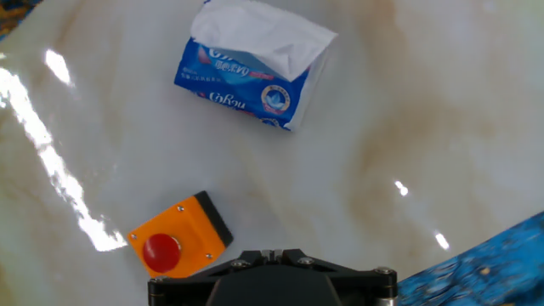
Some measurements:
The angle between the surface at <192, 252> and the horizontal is 4 deg.
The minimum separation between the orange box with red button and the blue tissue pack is 10.1 centimeters.
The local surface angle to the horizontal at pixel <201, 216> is 89 deg.
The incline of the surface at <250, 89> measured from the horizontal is 29 deg.
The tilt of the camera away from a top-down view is 14 deg.
